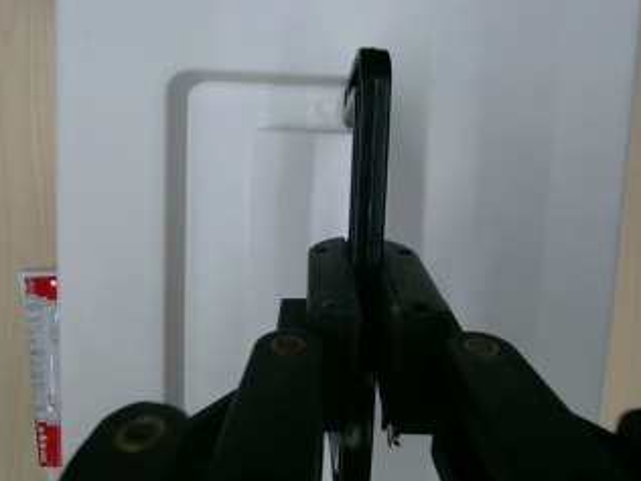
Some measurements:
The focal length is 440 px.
[request] what is distance of point [540, 197] to the camera
[reply] 4.8 inches
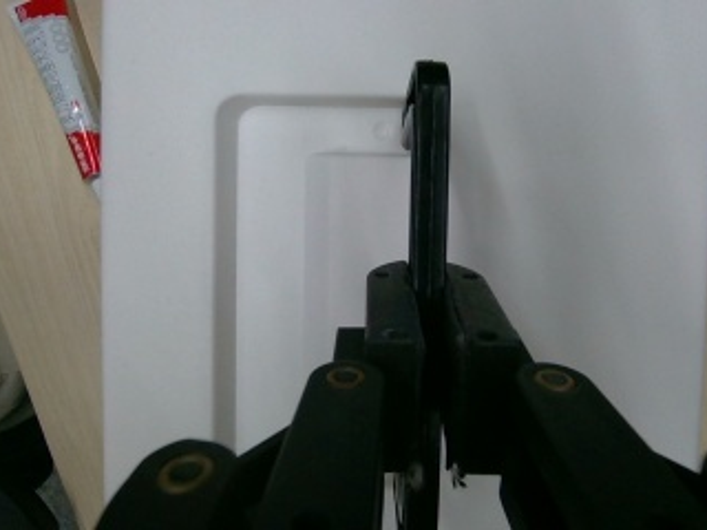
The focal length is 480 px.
[request] what is distance of the lid located at [571, 221] to the camera
[reply] 6.3 inches
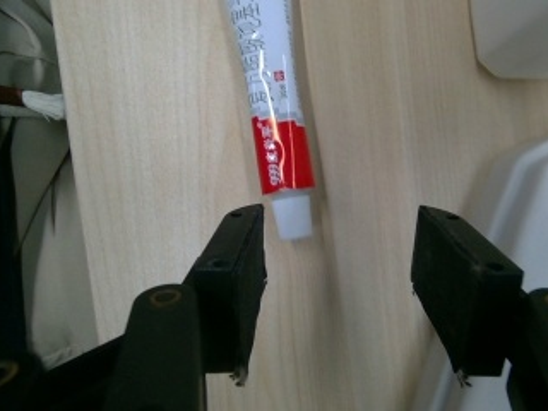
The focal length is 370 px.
[request] what is distance of point [93, 137] to the camera
[reply] 6.4 inches
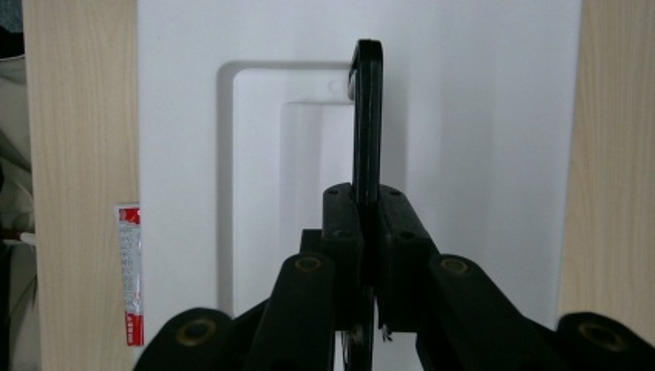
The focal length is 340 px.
[request] what is distance of the handle located at [366, 116] to the camera
[reply] 3.7 inches
